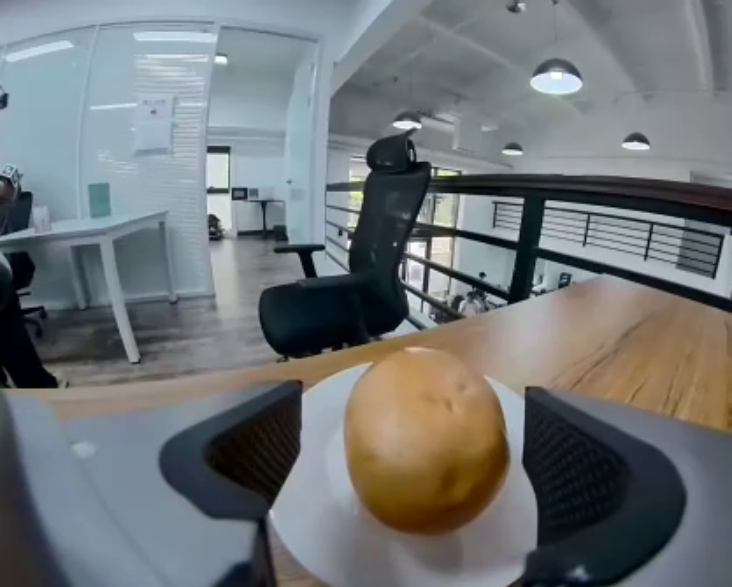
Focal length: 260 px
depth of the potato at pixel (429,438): 0.076 meters
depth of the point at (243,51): 2.038 meters
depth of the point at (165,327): 1.717 meters
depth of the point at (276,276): 2.883 meters
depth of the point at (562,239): 4.648 meters
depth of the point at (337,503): 0.109 meters
